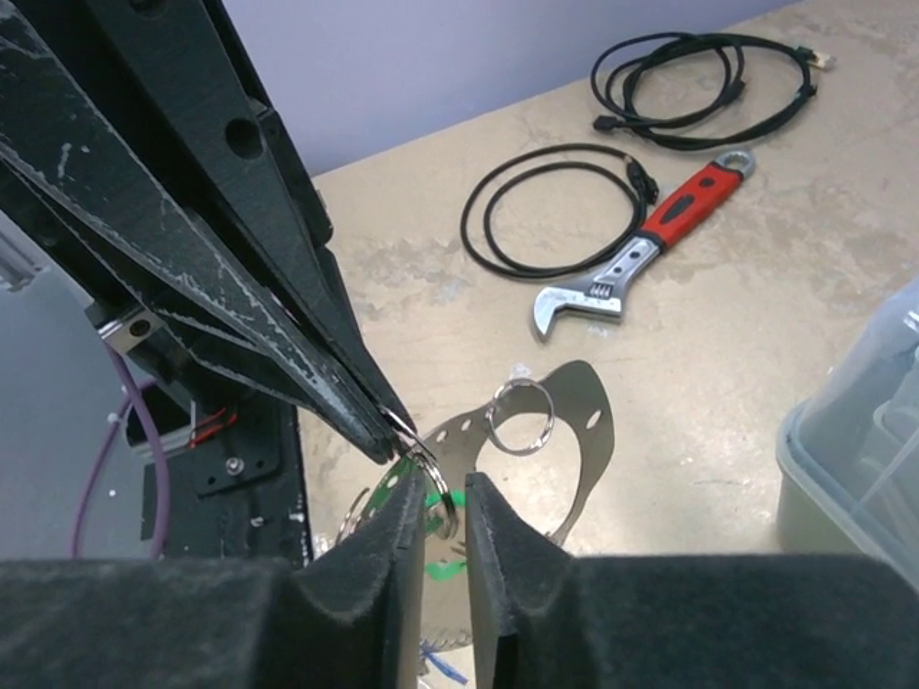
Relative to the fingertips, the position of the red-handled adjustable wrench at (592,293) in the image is higher.
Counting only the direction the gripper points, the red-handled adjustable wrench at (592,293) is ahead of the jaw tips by 28.8 centimetres.
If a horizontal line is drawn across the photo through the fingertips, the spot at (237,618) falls below it.
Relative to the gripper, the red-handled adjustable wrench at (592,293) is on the right.
